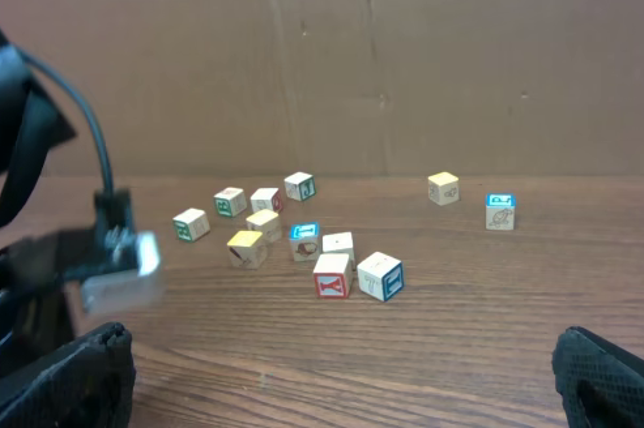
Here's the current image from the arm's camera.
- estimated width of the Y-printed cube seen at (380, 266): 4.5cm
